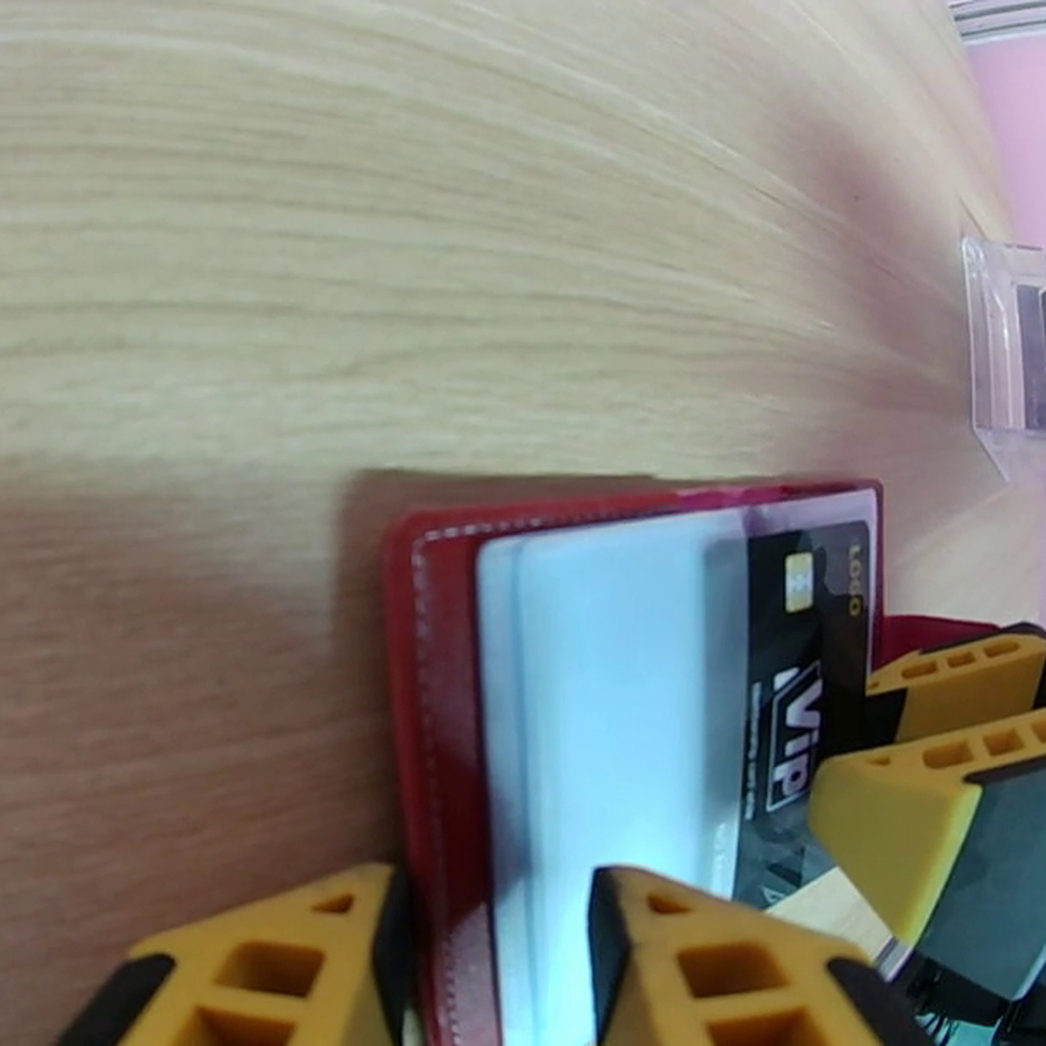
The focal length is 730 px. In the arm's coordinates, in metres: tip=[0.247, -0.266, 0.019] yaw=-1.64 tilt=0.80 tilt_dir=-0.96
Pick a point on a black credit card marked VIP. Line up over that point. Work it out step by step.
Black credit card marked VIP: pixel (799, 690)
Going straight down, the gripper lands at: (488, 885)
Offset right in the image: about 0.078 m
Offset up in the image: about 0.017 m
Image right, in the arm's axes = (cos(yaw), sin(yaw)) = (cos(-1.64), sin(-1.64)) = (-0.069, -0.998)
Image up, in the arm's axes = (-sin(yaw), cos(yaw)) = (0.998, -0.069)
Move = offset right * image right + offset up * image up = 0.078 * (-0.069, -0.998) + 0.017 * (0.998, -0.069) = (0.012, -0.079) m
New position = tip + move = (0.247, -0.266) + (0.012, -0.079) = (0.259, -0.345) m
Length of the move = sqrt(0.012^2 + (-0.079)^2) = 0.080 m
Lined up before the move (within 0.02 m)? 0.080 >= 0.02, so no
